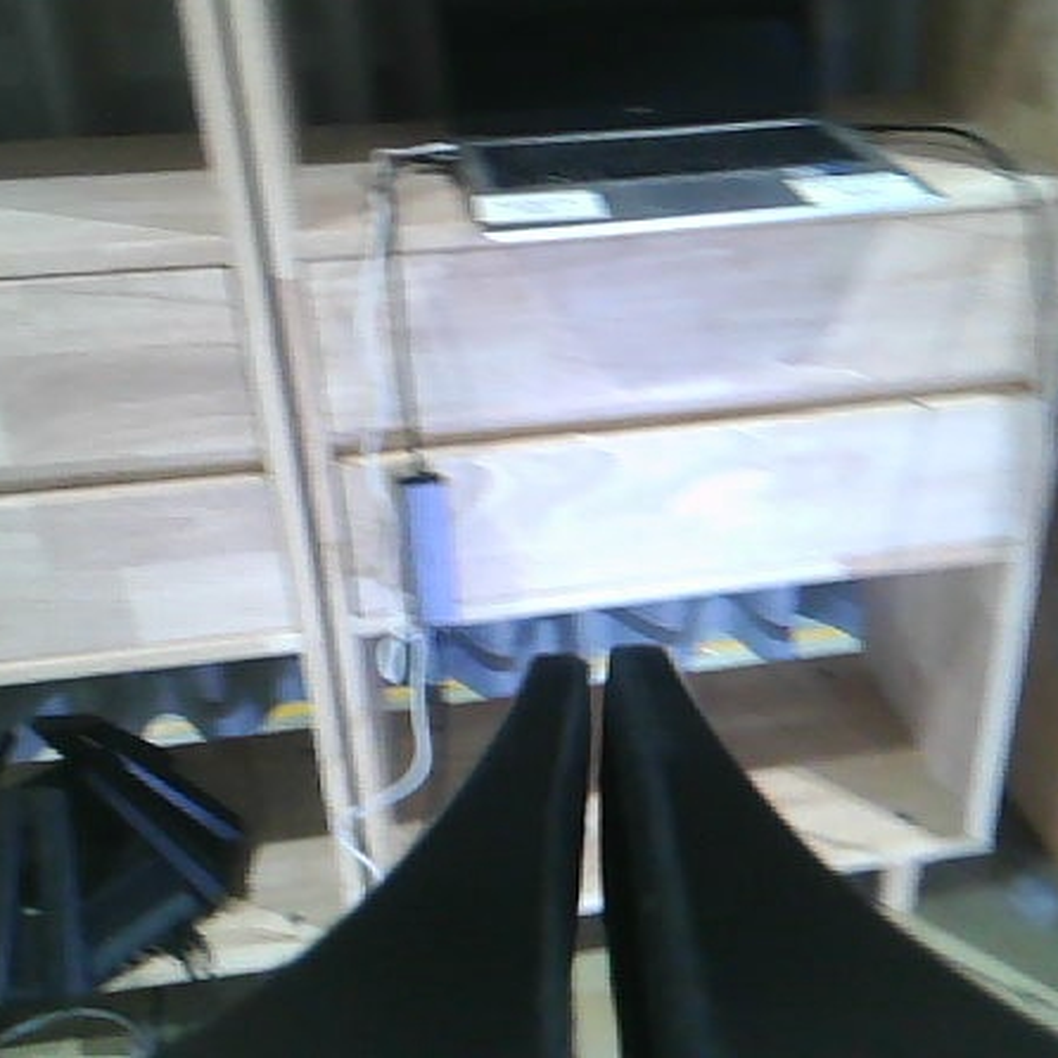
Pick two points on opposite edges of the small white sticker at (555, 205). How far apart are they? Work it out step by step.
True size ~ 8.7 cm
Opposite edges: (475, 209), (606, 204)
Size in pixels = sqrt((606 - 475)**2 + (209 - 204)**2) = 131 px
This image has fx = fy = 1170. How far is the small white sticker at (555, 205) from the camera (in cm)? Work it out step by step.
Depth = focal length * true size / size in pixels = 1170 * 8.7 / 131 = 77.7 cm
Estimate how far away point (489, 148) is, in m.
0.904
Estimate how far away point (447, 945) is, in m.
0.069
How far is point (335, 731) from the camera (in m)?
0.886
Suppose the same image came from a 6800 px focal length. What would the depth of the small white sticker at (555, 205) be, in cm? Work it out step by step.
Depth = focal length * true size / size in pixels = 6800 * 8.7 / 131 = 451.6 cm
